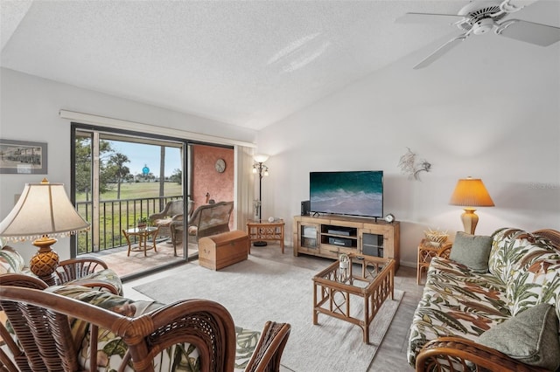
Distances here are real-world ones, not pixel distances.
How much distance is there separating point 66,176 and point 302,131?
337 centimetres

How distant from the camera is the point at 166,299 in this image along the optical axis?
2689 millimetres

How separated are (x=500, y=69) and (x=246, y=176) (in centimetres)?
396

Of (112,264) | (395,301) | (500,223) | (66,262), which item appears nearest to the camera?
(66,262)

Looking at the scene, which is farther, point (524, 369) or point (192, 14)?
point (192, 14)

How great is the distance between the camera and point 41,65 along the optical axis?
236 cm

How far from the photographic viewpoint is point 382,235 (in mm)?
3418

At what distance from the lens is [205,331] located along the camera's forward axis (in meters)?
0.68

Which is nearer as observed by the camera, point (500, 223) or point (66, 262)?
point (66, 262)

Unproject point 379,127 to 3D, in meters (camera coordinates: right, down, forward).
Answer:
(1.48, -0.87, 3.84)

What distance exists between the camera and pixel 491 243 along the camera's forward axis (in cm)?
241

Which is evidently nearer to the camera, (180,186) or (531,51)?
(531,51)

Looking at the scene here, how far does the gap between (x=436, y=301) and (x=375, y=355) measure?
0.58 meters

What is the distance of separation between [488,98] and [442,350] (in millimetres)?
3174

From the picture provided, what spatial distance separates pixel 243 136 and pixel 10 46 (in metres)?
3.18

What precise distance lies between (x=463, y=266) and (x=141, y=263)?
3997 millimetres

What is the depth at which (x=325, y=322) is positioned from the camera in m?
2.24

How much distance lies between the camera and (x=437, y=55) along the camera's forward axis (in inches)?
88.9

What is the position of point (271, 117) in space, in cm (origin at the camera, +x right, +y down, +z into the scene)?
(-15, -126, 470)

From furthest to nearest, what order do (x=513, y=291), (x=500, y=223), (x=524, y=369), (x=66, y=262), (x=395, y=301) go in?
(x=500, y=223), (x=395, y=301), (x=66, y=262), (x=513, y=291), (x=524, y=369)

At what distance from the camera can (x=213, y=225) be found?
4273mm

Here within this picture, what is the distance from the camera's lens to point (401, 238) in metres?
3.69

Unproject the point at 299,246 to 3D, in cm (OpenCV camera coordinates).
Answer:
(31, 97, 409)
